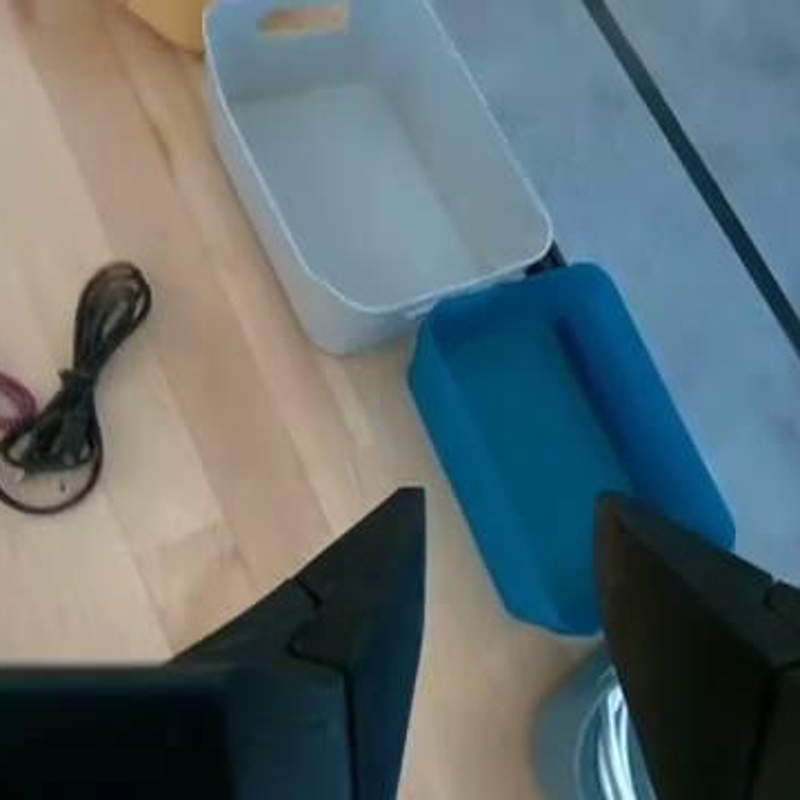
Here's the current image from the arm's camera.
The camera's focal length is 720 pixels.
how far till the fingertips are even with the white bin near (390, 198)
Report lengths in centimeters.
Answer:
About 38.6 cm along the axis.
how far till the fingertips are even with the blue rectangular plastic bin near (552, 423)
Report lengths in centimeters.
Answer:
About 32.4 cm along the axis.
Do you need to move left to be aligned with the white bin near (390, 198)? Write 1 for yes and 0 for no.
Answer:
1
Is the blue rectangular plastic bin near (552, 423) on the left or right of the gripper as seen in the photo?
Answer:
Right, that's it.
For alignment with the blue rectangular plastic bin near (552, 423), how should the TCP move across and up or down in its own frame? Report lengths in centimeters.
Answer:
Go 5.5 cm right and 12.0 cm down.
